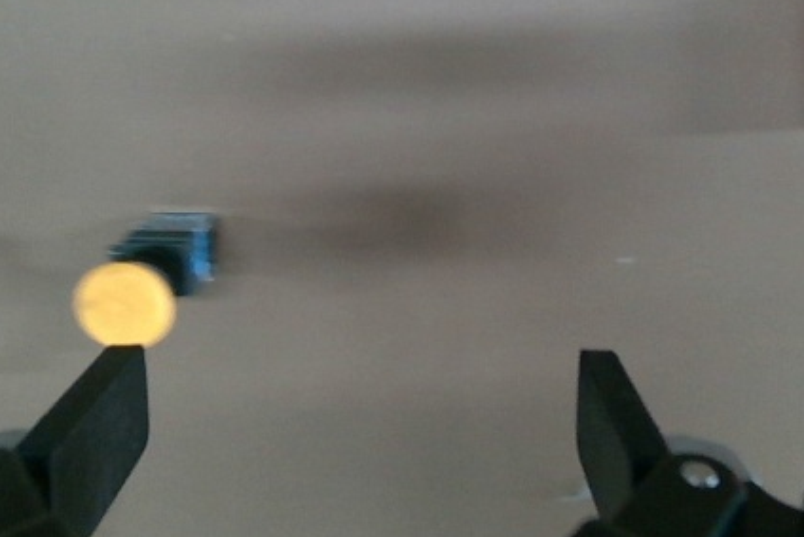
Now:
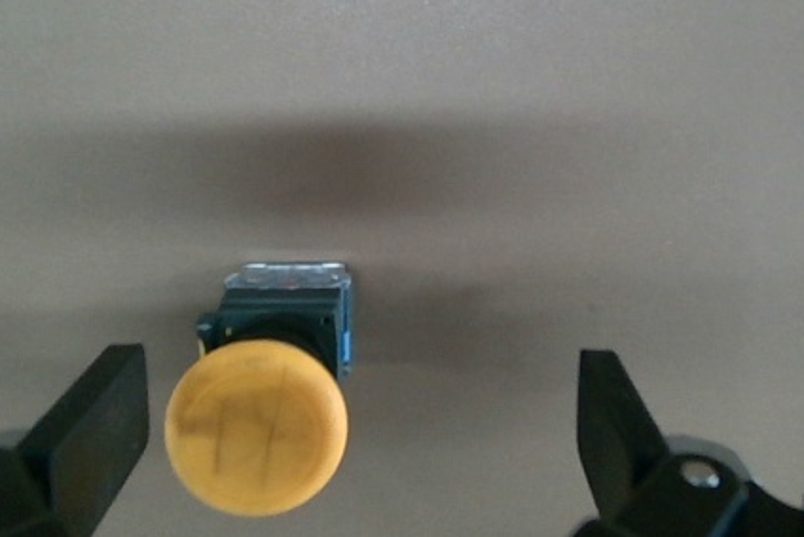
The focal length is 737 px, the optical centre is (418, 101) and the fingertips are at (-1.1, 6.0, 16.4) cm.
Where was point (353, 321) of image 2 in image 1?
[211, 250]
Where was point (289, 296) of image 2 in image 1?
[165, 236]
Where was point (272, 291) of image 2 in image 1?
[156, 232]
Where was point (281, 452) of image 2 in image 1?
[133, 318]
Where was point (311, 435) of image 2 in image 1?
[147, 310]
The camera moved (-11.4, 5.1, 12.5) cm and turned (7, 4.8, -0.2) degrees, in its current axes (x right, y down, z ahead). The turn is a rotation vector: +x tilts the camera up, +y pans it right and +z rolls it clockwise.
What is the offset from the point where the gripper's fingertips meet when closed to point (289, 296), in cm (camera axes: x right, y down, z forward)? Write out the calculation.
In image 1: (165, 236)
Lens distortion: small
Corrected for the turn = (165, 236) rotated by (-7, -4.8, 0.2) degrees = (84, 337)
Parallax in x = 84 − 289 = -205 px
Pixels from centre = 84 − 418 = -334 px
Depth = (focal length × move right − pixels from centre × move ahead) ÷ parallax = (737 × (-11.4) − (-334) × 12.5) ÷ (-205) = (-8401.8 − (-4175)) ÷ (-205) = -4226.8 ÷ (-205) = 20.6 cm
Right of the camera = (x − centre x) × depth ÷ focal length = (289 − 418) × 20.6 ÷ 737 = -3.6 cm
Down from the camera = (y − centre y) × depth ÷ focal length = (296 − 101) × 20.6 ÷ 737 = 5.5 cm
From the fingertips = (right, down, depth) − fingertips = (-3.6, 5.5, 20.6) − (-1.1, 6.0, 16.4) = (-2.5, -0.5, 4.2) cm
Between the fingers? no
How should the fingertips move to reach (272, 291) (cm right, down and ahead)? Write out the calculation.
In image 1: (156, 232)
Lens distortion: small
Corrected for the turn = (156, 232) rotated by (-7, -4.8, 0.2) degrees = (74, 333)
Parallax in x = 74 − 272 = -198 px
Pixels from centre = 74 − 418 = -344 px
Depth = (focal length × move right − pixels from centre × move ahead) ÷ parallax = (737 × (-11.4) − (-344) × 12.5) ÷ (-198) = (-8401.8 − (-4300)) ÷ (-198) = -4101.8 ÷ (-198) = 20.7 cm
Right of the camera = (x − centre x) × depth ÷ focal length = (272 − 418) × 20.7 ÷ 737 = -4.1 cm
Down from the camera = (y − centre y) × depth ÷ focal length = (291 − 101) × 20.7 ÷ 737 = 5.3 cm
From the fingertips = (right, down, depth) − fingertips = (-4.1, 5.3, 20.7) − (-1.1, 6.0, 16.4) = (-3.0, -0.7, 4.3) cm
Between the fingers? no
